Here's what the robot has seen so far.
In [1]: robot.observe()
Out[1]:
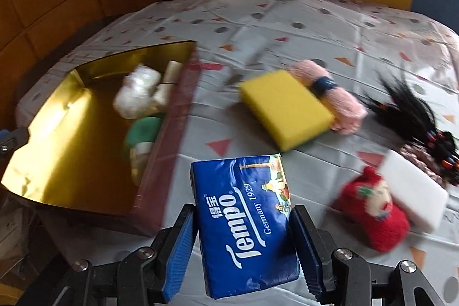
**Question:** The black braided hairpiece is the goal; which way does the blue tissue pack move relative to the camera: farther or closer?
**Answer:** Farther.

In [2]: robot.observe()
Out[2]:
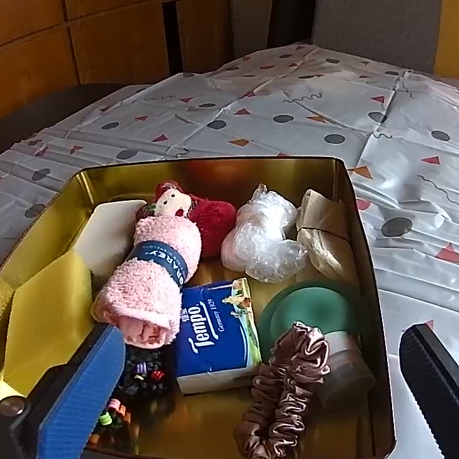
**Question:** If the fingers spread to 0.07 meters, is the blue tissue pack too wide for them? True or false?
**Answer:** False.

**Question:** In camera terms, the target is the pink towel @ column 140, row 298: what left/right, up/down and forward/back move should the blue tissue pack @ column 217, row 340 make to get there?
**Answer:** 0.042 meters to the left / 0.030 meters up / 0.019 meters back.

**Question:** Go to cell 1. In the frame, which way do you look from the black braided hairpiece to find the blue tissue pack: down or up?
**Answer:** Down.

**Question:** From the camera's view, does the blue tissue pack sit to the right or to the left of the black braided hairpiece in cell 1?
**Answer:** Left.

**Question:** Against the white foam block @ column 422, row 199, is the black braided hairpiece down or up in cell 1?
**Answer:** Up.

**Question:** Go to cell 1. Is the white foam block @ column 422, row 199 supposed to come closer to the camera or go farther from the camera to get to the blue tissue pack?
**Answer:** Closer.

